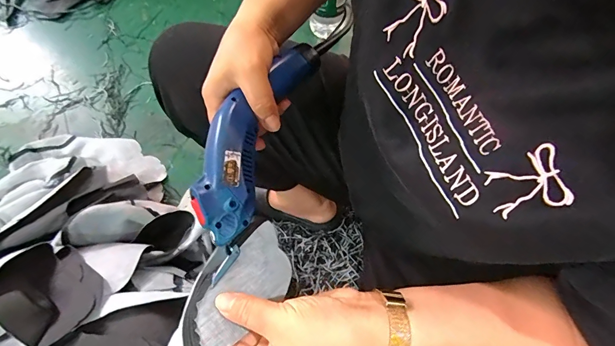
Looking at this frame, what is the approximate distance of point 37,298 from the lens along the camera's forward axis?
1.761 feet

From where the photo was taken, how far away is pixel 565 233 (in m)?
0.194

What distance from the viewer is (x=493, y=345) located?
0.251 meters

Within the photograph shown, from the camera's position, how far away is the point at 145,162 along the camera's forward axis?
0.852 meters

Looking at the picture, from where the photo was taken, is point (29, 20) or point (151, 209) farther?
point (29, 20)

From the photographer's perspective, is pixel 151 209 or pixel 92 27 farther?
pixel 92 27

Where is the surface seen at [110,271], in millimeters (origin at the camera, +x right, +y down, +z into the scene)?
(-324, 161, 578)

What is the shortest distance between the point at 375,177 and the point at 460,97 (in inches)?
5.17

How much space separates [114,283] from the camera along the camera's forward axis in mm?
557

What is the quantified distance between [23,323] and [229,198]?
1.480 feet

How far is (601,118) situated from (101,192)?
834 millimetres

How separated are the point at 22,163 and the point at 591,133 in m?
1.025

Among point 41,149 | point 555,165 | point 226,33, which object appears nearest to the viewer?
point 555,165

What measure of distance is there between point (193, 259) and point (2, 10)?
3.391ft

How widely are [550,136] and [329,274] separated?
1.891 ft

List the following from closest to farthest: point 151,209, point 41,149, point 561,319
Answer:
point 561,319 → point 151,209 → point 41,149

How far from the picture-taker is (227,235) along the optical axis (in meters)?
0.284

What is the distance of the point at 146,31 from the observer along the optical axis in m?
1.032

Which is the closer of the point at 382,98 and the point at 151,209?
the point at 382,98

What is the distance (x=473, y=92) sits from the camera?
23.7 cm

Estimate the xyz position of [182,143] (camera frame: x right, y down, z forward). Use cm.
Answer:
(-31.3, -7.3, 88.2)

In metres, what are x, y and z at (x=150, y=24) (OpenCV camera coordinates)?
(-0.466, -0.442, 1.046)

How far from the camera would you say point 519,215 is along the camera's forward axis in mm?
206
